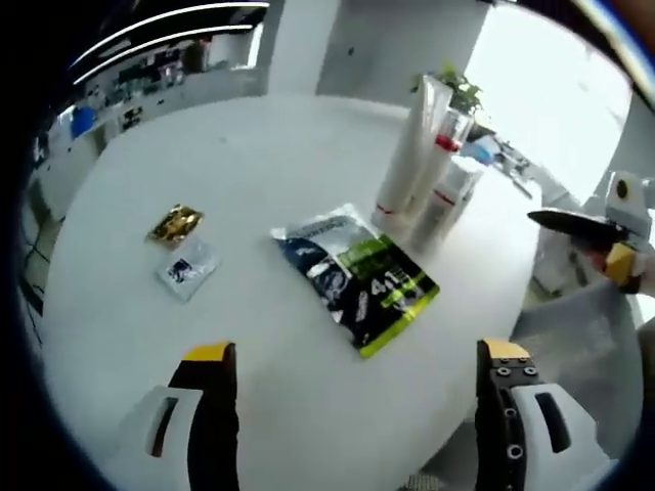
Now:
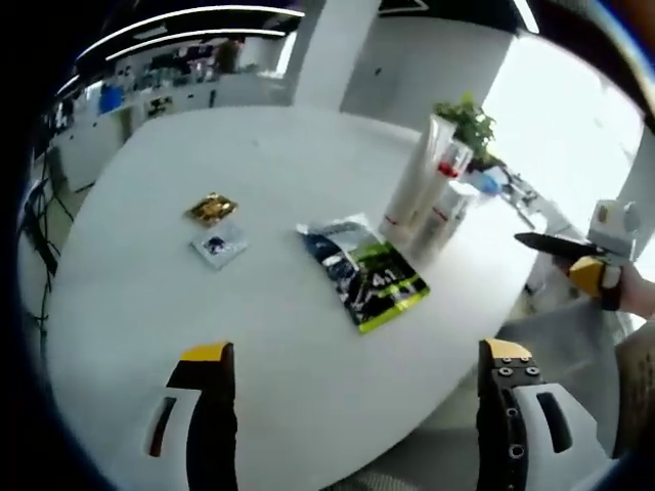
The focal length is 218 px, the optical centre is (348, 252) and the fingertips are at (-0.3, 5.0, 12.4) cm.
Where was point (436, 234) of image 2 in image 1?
[441, 222]
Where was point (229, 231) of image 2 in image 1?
[195, 250]
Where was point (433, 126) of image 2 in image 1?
[427, 93]
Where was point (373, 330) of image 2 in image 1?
[376, 352]
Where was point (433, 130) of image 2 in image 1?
[428, 97]
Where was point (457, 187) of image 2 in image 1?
[462, 163]
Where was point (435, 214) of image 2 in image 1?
[438, 198]
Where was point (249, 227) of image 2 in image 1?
[218, 241]
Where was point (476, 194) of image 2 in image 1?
[482, 170]
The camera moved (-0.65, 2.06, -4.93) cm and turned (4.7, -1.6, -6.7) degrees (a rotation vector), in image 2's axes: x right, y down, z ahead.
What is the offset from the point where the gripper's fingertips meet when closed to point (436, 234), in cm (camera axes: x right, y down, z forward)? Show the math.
Match in image 1: (441, 222)
Lens distortion: small
With the camera's turn undone = (441, 222) rotated by (-4.7, 1.6, 6.7) degrees = (450, 251)
Disparity in y = 251 - 234 = 17 px
Pixels from centre = 251 - 252 = -1 px
Depth = (focal length * move down - pixels from centre * move ahead) / disparity = (218 * 2.06 - (-1) * (-4.93)) / 17 = (449.08 - 4.93) / 17 = 444.15 / 17 = 26.1 cm
Right of the camera ~ 11.2 cm
Down from the camera ~ -2.2 cm
From the fingertips = (right, down, depth) - fingertips = (11.2, -2.2, 26.1) - (-0.3, 5.0, 12.4) = (11.5, -7.2, 13.7) cm
Between the fingers? no
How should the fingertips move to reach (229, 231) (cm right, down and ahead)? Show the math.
Match in image 1: (195, 250)
Lens distortion: too large to triangulate
Depth ~ 24.3 cm
Right of the camera ~ -15.0 cm
Down from the camera ~ -2.6 cm
From the fingertips = (right, down, depth) - fingertips = (-15.0, -2.6, 24.3) - (-0.3, 5.0, 12.4) = (-14.7, -7.6, 11.9) cm
Between the fingers? no
